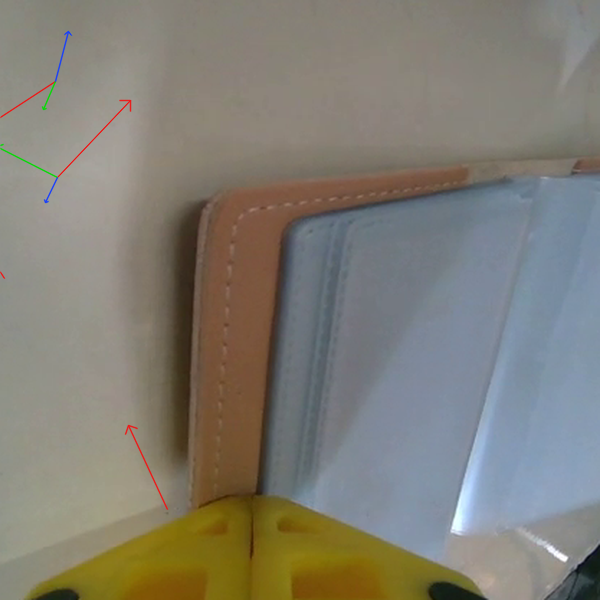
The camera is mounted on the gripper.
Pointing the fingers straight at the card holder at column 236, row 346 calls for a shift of 0.003 m to the left and 0.034 m up.
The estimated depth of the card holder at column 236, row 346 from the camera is 0.079 m.
